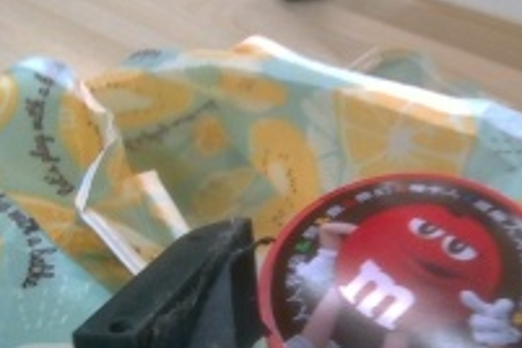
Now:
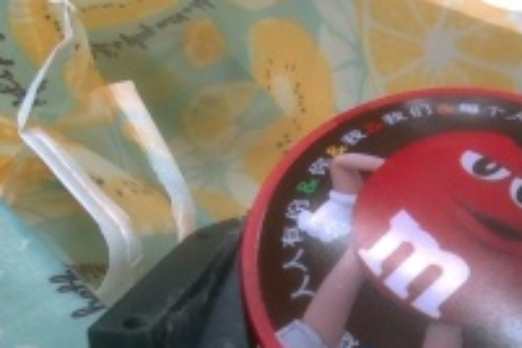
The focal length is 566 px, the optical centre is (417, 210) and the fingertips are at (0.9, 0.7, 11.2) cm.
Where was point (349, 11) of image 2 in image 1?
[330, 116]
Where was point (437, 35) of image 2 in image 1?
[397, 132]
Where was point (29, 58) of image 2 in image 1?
[71, 155]
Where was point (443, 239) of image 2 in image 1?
[396, 278]
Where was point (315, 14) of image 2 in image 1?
[303, 117]
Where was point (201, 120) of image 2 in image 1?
[208, 200]
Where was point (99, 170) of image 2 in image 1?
[135, 240]
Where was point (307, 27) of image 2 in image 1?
[297, 126]
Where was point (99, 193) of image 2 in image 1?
[138, 258]
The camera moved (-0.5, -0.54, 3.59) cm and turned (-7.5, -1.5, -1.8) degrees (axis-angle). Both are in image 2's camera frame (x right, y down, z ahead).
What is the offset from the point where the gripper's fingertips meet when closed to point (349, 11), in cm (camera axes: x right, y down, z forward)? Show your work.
Same point in image 1: (330, 116)
Lens distortion: small
With the camera's turn undone = (330, 116) rotated by (7.5, 1.5, 1.8) degrees = (347, 36)
Parallax in y = 36 - 11 = 25 px
Pixels from centre = 36 - 210 = -174 px
Depth = (focal length * move down - pixels from centre * move ahead) / parallax = (566 * (-0.54) - (-174) * 3.59) / 25 = (-305.64 - (-624.66)) / 25 = 319.02 / 25 = 12.8 cm
Right of the camera = (x - centre x) * depth / focal length = (349 - 417) * 12.8 / 566 = -1.5 cm
Down from the camera = (y - centre y) * depth / focal length = (11 - 210) * 12.8 / 566 = -4.5 cm
From the fingertips = (right, down, depth) - fingertips = (-1.5, -4.5, 12.8) - (0.9, 0.7, 11.2) = (-2.4, -5.2, 1.6) cm
Between the fingers? no
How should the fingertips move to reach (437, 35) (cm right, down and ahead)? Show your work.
Same point in image 1: (397, 132)
Lens distortion: small
With the camera's turn undone = (397, 132) rotated by (7.5, 1.5, 1.8) degrees = (415, 54)
Parallax in x = 415 - 437 = -22 px
Pixels from centre = 415 - 417 = -2 px
Depth = (focal length * move right - pixels from centre * move ahead) / parallax = (566 * (-0.5) - (-2) * 3.59) / (-22) = (-283 - (-7.18)) / (-22) = -275.82 / (-22) = 12.5 cm
Right of the camera = (x - centre x) * depth / focal length = (437 - 417) * 12.5 / 566 = 0.4 cm
Down from the camera = (y - centre y) * depth / focal length = (35 - 210) * 12.5 / 566 = -3.9 cm
From the fingertips = (right, down, depth) - fingertips = (0.4, -3.9, 12.5) - (0.9, 0.7, 11.2) = (-0.5, -4.6, 1.3) cm
Between the fingers? no
